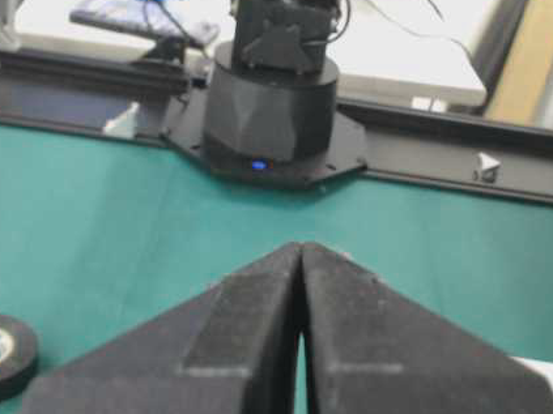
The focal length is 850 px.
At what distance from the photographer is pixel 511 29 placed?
2039 mm

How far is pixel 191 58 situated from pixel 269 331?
3.085ft

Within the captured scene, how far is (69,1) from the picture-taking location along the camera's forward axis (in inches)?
45.74

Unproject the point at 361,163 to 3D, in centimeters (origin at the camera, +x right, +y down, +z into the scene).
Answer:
(7.9, -4.0, 79.0)

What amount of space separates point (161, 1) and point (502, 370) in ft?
3.706

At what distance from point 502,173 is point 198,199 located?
0.326 meters

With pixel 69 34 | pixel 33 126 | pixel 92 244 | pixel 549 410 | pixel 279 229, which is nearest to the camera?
pixel 549 410

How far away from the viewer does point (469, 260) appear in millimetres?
713

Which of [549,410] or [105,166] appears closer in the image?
[549,410]

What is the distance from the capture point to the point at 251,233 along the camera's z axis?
700 millimetres

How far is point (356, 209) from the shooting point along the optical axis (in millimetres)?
760

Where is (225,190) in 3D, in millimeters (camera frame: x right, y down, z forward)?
(-45, -15, 754)

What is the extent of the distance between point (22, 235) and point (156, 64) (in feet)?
1.139

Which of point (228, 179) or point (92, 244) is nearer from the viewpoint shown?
point (92, 244)

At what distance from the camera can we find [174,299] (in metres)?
0.608

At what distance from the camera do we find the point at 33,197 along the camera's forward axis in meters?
0.695

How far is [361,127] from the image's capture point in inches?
33.30

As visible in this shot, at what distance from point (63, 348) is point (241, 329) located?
1.528 feet

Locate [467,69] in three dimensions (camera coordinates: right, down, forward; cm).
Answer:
(28.4, -20.4, 126.1)

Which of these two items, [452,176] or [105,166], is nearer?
[105,166]

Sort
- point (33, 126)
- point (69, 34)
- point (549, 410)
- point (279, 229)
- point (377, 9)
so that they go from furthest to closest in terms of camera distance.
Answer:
point (377, 9) > point (69, 34) > point (33, 126) > point (279, 229) > point (549, 410)

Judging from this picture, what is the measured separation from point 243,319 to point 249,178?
0.637 meters

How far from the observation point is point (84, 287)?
1.979ft
